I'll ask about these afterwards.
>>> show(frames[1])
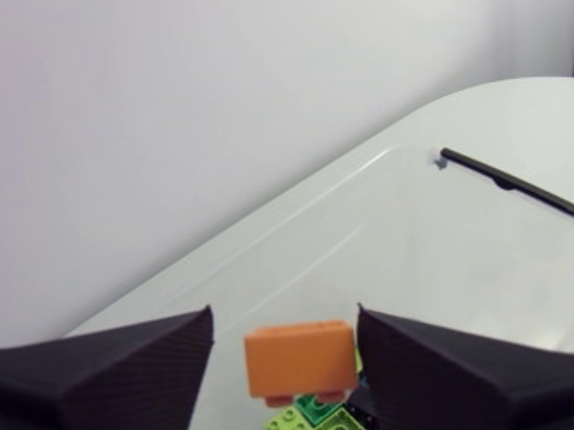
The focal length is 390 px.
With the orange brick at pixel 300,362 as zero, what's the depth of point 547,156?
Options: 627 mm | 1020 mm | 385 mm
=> 385 mm
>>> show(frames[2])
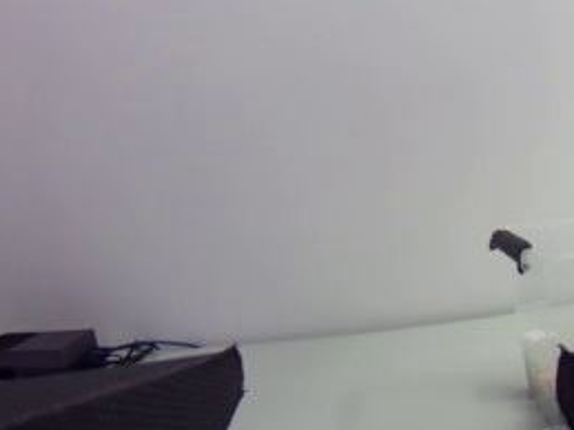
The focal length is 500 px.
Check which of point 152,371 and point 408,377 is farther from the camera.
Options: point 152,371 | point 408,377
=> point 408,377
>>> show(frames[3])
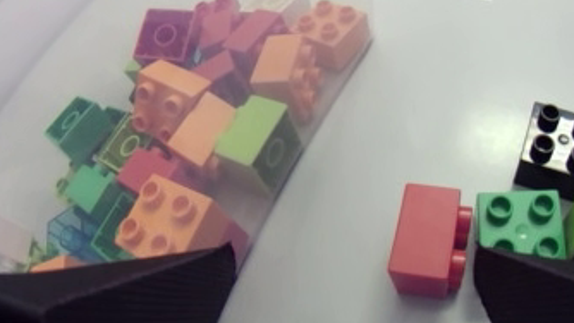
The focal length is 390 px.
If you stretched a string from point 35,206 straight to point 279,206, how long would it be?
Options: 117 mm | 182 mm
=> 117 mm
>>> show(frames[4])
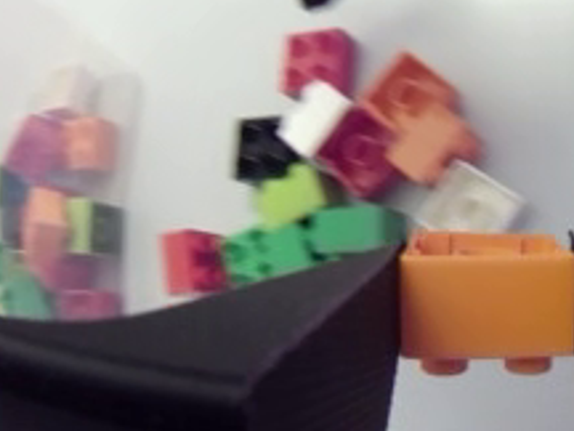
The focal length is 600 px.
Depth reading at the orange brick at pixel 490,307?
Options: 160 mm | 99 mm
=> 99 mm
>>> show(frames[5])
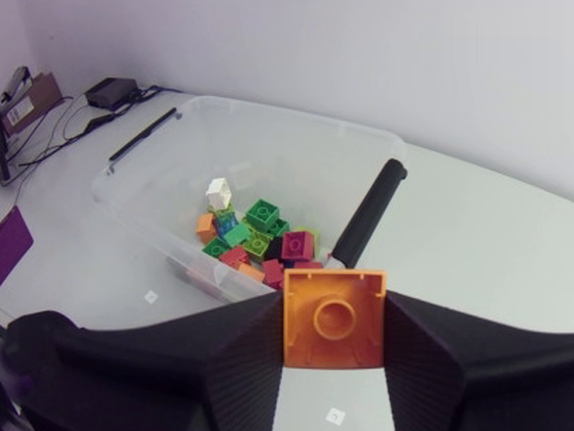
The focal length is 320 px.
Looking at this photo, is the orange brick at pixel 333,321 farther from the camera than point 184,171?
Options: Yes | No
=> No
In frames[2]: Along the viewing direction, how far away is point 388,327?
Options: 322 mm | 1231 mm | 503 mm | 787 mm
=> 787 mm
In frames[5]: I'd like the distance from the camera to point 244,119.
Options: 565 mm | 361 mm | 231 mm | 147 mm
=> 361 mm
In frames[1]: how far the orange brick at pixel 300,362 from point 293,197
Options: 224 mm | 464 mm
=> 464 mm
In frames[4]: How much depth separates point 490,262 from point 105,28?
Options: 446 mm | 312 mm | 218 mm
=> 312 mm
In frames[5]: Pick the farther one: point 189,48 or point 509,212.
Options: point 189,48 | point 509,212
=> point 189,48
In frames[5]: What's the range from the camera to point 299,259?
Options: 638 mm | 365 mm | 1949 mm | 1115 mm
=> 365 mm
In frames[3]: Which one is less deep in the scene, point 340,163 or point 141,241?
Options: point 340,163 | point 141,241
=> point 141,241
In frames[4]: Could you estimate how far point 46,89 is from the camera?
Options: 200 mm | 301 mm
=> 301 mm
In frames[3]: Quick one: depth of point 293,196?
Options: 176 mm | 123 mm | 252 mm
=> 176 mm
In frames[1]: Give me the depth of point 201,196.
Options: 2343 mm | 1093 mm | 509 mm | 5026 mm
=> 509 mm
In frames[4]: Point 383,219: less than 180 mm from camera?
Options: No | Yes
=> No
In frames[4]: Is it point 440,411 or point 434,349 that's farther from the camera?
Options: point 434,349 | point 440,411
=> point 440,411
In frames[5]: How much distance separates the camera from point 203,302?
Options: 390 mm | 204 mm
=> 390 mm
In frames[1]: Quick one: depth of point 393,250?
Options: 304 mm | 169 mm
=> 304 mm
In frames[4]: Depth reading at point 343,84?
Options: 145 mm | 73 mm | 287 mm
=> 287 mm
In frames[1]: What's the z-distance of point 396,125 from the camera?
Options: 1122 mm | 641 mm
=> 641 mm
